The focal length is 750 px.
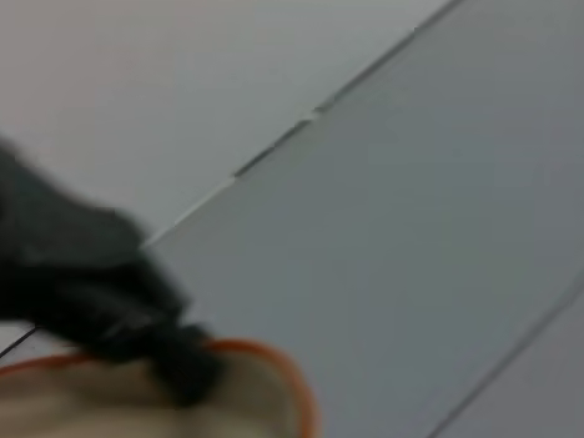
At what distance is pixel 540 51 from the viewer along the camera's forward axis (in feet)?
2.715

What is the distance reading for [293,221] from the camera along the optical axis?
787mm

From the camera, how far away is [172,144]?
0.833 metres

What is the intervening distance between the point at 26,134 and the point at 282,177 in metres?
0.261

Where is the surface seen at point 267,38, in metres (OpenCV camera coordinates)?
(-0.026, -0.201, 0.857)

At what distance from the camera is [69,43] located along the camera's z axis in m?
0.734

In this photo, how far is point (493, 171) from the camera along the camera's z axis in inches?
28.78

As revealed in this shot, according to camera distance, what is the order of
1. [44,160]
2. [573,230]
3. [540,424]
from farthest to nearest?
1. [44,160]
2. [573,230]
3. [540,424]

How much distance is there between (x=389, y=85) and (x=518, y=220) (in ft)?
0.899

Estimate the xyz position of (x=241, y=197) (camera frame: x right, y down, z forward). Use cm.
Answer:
(-5.6, -2.3, 84.2)

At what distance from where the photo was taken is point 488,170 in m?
0.735

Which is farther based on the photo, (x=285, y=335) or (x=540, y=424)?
(x=285, y=335)

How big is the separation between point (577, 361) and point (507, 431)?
0.079m

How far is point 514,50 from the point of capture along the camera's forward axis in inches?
33.29

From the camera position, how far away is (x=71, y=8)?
0.725 metres

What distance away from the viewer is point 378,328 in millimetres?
653

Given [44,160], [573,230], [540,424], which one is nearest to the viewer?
[540,424]

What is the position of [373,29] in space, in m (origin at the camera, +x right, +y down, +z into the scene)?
(0.101, -0.233, 0.937)

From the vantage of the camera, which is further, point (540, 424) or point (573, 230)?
point (573, 230)

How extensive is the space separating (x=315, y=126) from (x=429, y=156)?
0.531 ft

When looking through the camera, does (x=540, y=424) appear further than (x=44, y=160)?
No

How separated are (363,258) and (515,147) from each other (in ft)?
0.625

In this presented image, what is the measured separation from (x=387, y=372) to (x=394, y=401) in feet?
0.091
